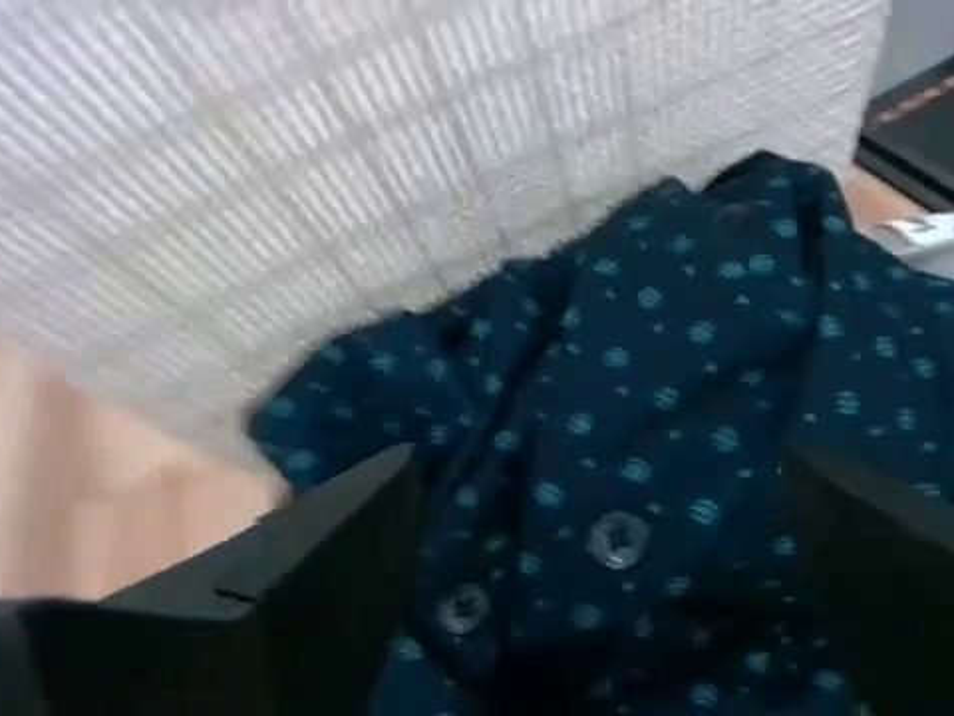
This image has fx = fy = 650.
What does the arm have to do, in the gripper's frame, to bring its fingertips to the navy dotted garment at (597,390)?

1 mm left, 7 mm up and 21 mm forward.

